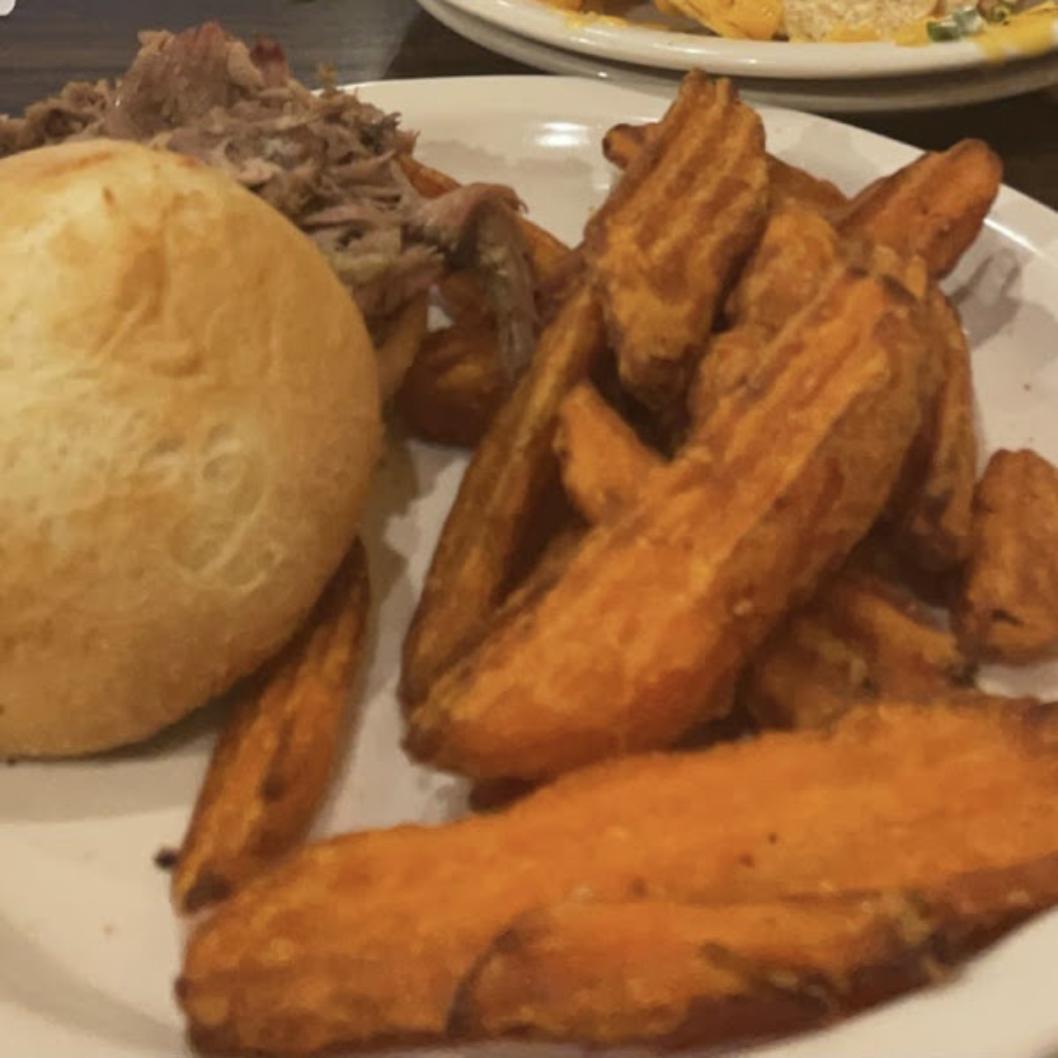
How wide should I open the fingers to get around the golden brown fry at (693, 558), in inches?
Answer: 1.1 inches
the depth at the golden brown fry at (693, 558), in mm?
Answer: 310 millimetres
